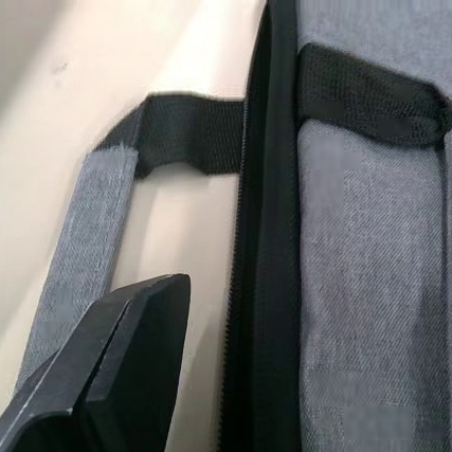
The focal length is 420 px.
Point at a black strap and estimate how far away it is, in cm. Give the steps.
Position in the image: (193, 129)
Opposite edges: (107, 136), (241, 136)
Apparent size = 241 − 107 = 134 px
Physical size ≈ 4.3 cm
Distance from the camera = focal length × physical size / apparent size = 420 × 4.3 / 134 = 13.5 cm
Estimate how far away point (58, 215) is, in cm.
12.2
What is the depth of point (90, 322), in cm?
7.0
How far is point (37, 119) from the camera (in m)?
0.14
